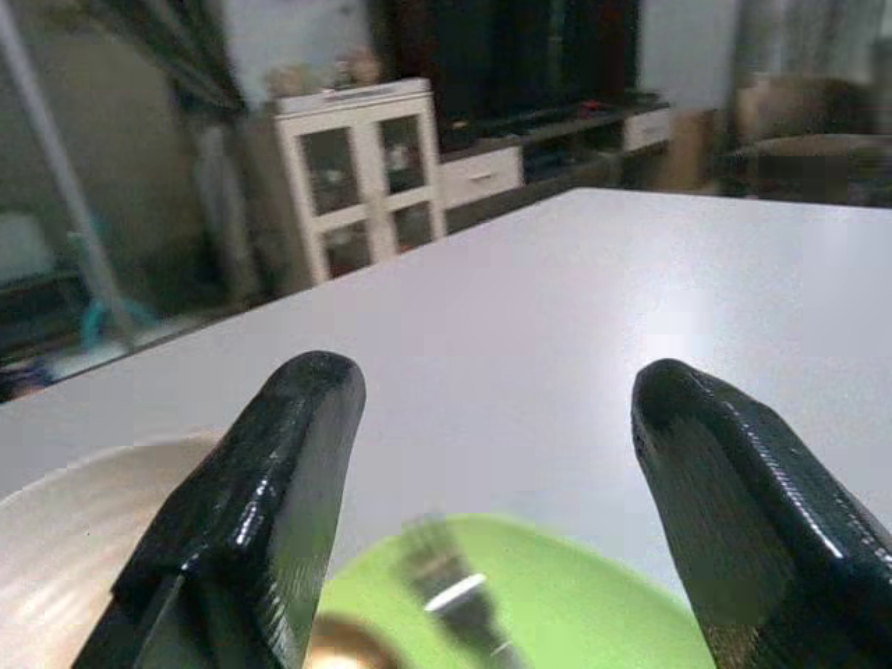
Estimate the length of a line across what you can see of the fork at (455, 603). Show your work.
Actual span ≈ 2.5 cm
Edges: (435, 616), (484, 586)
Apparent span = √((484 - 435)² + (616 - 586)²) = 57 px
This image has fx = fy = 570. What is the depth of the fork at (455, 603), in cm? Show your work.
Distance from the camera = focal length × actual span / apparent span = 570 × 2.5 / 57 = 25.0 cm
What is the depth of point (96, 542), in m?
0.304
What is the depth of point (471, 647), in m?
0.224
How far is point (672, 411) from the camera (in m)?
0.084
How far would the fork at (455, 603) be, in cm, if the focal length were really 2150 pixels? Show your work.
Distance from the camera = focal length × actual span / apparent span = 2150 × 2.5 / 57 = 94.3 cm
